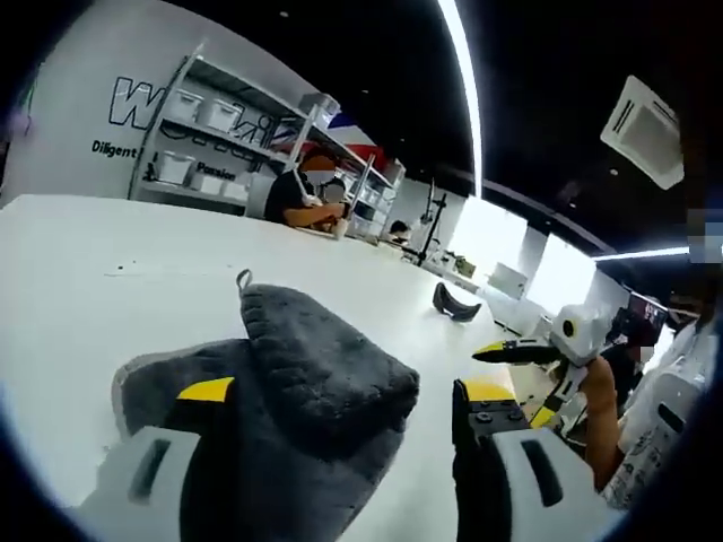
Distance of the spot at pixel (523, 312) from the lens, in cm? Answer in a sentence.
The spot at pixel (523, 312) appears at a camera distance of 487.4 cm.
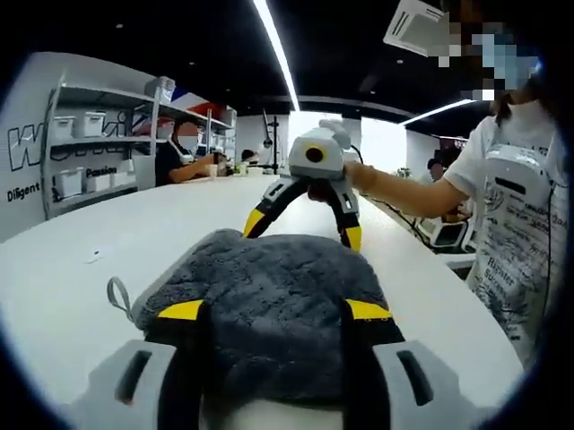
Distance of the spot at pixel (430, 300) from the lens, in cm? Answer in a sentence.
The spot at pixel (430, 300) appears at a camera distance of 15.4 cm.
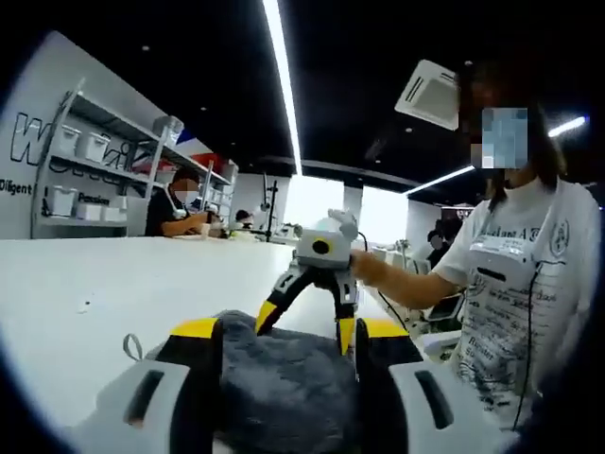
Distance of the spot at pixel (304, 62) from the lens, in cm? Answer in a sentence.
The spot at pixel (304, 62) appears at a camera distance of 191.7 cm.
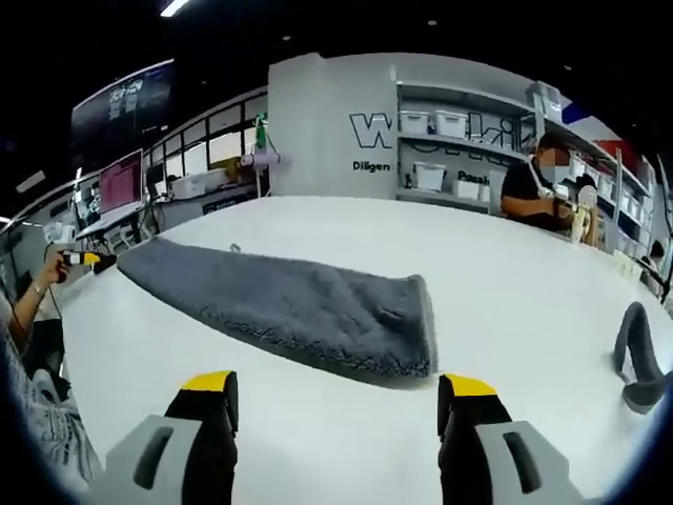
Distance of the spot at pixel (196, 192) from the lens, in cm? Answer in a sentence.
The spot at pixel (196, 192) appears at a camera distance of 195.0 cm.
